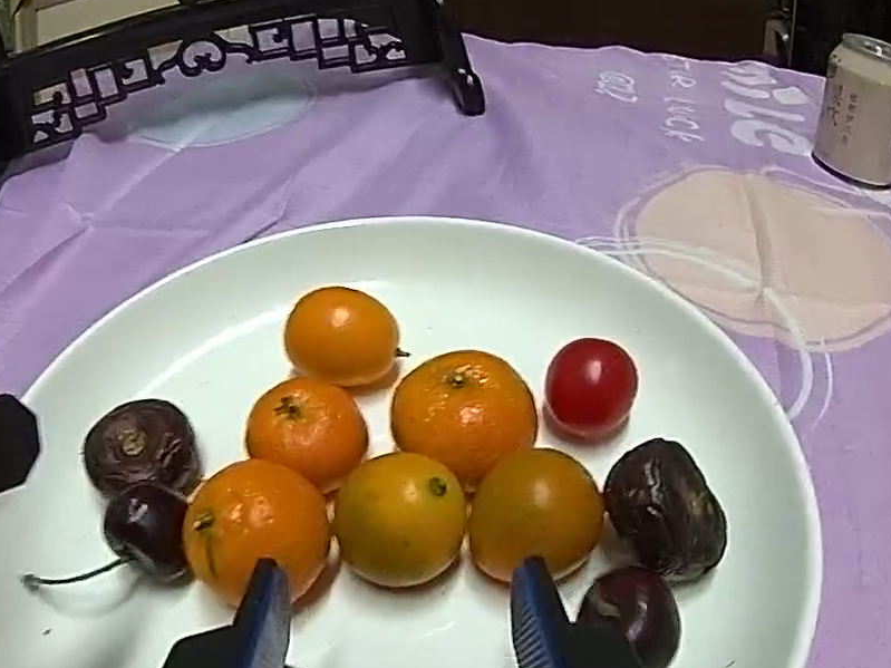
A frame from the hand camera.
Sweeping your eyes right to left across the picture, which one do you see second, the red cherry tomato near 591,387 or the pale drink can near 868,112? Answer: the red cherry tomato
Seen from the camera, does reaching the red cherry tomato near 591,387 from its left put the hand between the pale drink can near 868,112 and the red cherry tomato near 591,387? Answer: no
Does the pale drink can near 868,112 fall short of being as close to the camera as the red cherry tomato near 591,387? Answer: yes
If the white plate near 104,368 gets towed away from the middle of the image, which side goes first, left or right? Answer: left
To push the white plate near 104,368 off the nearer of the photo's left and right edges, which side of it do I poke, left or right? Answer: right
